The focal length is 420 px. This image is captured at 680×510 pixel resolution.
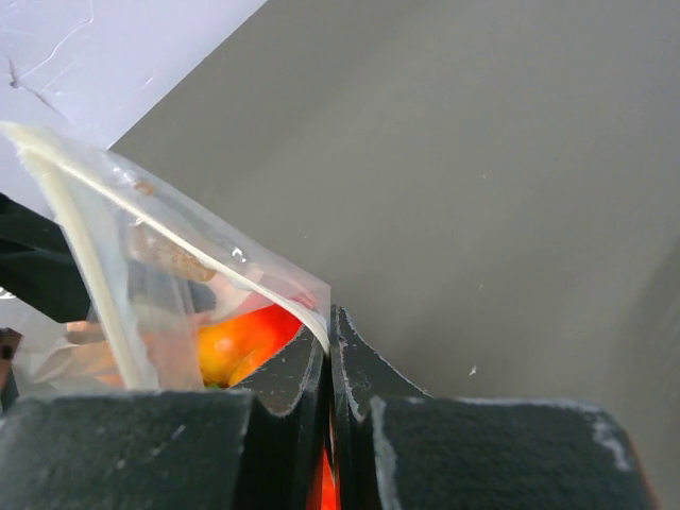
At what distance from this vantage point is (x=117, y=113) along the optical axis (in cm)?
65.2

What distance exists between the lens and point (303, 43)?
0.543 metres

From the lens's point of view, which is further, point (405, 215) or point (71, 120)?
point (71, 120)

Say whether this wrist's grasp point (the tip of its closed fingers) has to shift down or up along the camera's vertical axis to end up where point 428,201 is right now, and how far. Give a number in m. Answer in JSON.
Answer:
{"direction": "up", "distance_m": 0.067}

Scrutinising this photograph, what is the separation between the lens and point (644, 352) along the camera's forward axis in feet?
0.774

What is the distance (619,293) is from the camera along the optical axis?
25.6 centimetres

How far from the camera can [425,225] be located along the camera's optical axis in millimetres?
334

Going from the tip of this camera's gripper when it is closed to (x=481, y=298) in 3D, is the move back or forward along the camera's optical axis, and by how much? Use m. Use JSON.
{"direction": "forward", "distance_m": 0.139}

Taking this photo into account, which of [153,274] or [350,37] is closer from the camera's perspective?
[153,274]

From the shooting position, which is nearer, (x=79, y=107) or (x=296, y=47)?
(x=296, y=47)

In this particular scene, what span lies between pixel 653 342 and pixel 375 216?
211mm

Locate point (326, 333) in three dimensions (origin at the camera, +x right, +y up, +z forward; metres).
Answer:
(-0.004, -0.020, 0.112)

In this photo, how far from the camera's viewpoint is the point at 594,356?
0.245m

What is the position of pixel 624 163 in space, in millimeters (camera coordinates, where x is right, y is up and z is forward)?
(205, 69, 296)

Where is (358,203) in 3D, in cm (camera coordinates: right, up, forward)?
(1.7, 4.9, 37.2)

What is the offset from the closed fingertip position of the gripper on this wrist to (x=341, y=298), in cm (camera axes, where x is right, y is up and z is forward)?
(0.5, -1.1, 18.2)

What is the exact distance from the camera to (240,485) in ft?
0.101

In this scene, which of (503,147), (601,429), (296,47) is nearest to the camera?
(601,429)

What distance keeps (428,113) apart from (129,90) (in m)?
0.502

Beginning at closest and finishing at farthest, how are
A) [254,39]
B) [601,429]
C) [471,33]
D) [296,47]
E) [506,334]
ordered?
1. [601,429]
2. [506,334]
3. [471,33]
4. [296,47]
5. [254,39]

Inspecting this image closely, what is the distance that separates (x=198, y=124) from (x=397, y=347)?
1.351ft

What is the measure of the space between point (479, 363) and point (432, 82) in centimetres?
28.4

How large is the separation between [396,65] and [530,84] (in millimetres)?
146

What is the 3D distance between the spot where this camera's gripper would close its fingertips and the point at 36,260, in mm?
108

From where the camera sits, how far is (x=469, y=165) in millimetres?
347

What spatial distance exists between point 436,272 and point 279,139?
0.248m

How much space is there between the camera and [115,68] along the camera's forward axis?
62.0 cm
